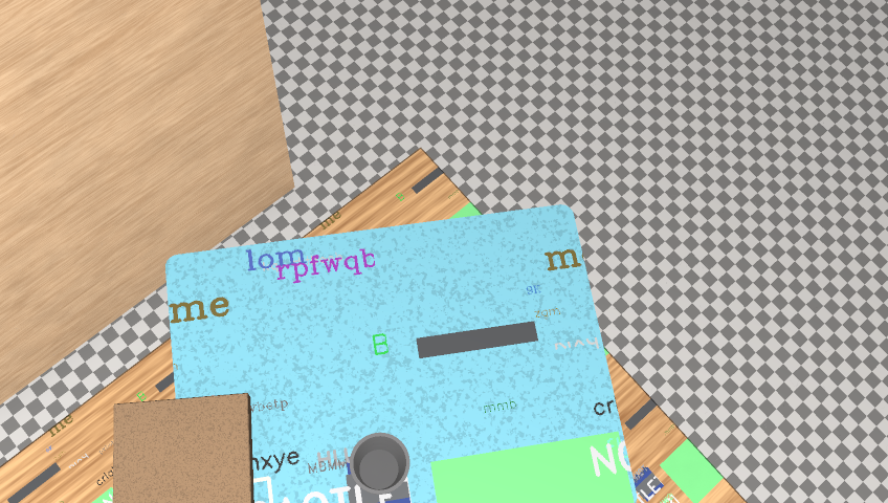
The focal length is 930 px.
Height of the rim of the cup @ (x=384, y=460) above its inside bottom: 2.1 inches
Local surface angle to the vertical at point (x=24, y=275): 0°
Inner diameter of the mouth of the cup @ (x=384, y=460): 1.7 inches
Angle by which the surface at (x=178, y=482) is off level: 0°
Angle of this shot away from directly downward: 19°
